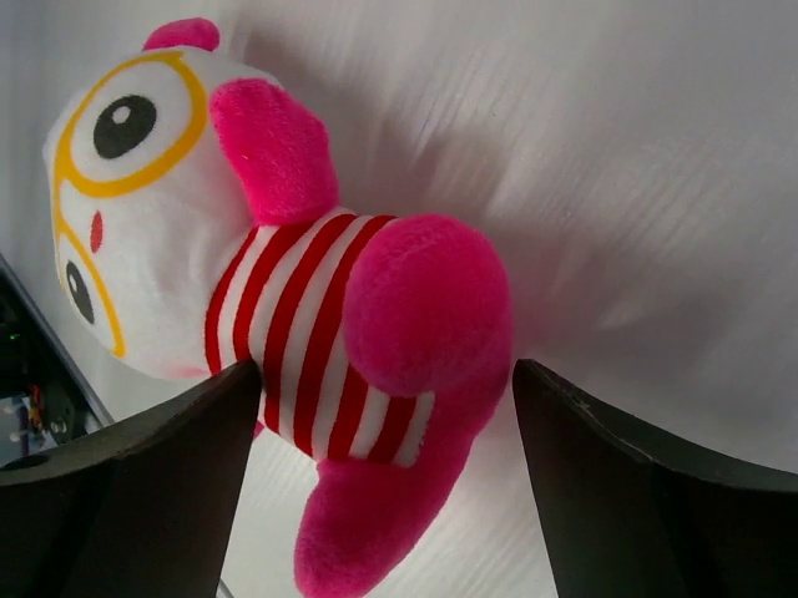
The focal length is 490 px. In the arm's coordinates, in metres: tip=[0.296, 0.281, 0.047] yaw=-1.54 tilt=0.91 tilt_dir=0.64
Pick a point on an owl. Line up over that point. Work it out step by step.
Owl: pixel (287, 300)
Where the gripper would land: (386, 369)
Error right in the image ≈ -0.011 m
Error up in the image ≈ 0.023 m
Image right, in the arm's axes = (cos(yaw), sin(yaw)) = (cos(-1.54), sin(-1.54)) = (0.031, -1.000)
Image up, in the arm's axes = (-sin(yaw), cos(yaw)) = (1.000, 0.031)
Move = error right × image right + error up × image up = -0.011 × (0.031, -1.000) + 0.023 × (1.000, 0.031) = (0.023, 0.012) m
Goal = tip + move = (0.296, 0.281) + (0.023, 0.012) = (0.319, 0.293) m
Length of the move = √(0.023² + 0.012²) = 0.026 m
Lined up before the move (within 0.02 m)? 0.026 ≥ 0.02, so no
